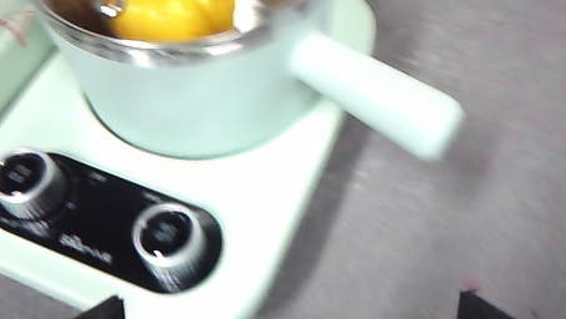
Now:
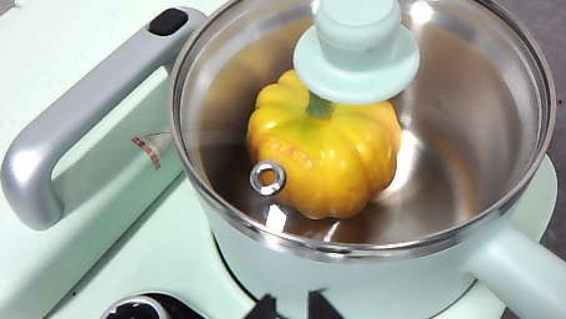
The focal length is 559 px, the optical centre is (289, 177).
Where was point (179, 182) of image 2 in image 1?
[48, 63]
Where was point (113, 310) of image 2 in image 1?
[1, 162]
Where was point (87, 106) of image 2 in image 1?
out of view
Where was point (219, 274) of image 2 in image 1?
[97, 130]
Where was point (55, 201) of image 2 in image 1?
out of view
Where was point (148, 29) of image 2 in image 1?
out of view
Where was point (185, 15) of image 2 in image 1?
out of view
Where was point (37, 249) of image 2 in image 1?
out of view
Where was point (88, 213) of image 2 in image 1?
out of view
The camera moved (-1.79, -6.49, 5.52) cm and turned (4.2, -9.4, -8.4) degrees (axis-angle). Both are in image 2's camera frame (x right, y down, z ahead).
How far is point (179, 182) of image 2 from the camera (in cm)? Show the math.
Same point in image 1: (48, 63)
Lens distortion: small
Without the rotation = (48, 63) rotated by (-4.2, 9.4, 8.4) degrees = (167, 85)
Parallax in y = 85 - 182 = -97 px
Pixels from centre = 85 - 177 = -92 px
Depth = (focal length * move down - pixels from centre * move ahead) / parallax = (559 * (-6.49) - (-92) * 5.52) / (-97) = (-3627.91 - (-507.84)) / (-97) = -3120.07 / (-97) = 32.2 cm
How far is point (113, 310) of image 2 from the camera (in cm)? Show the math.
Same point in image 1: (1, 162)
Lens distortion: small
Without the rotation = (1, 162) rotated by (-4.2, 9.4, 8.4) degrees = (111, 170)
Parallax in y = 170 - 310 = -140 px
Pixels from centre = 170 - 177 = -7 px
Depth = (focal length * move down - pixels from centre * move ahead) / parallax = (559 * (-6.49) - (-7) * 5.52) / (-140) = (-3627.91 - (-38.64)) / (-140) = -3589.27 / (-140) = 25.6 cm
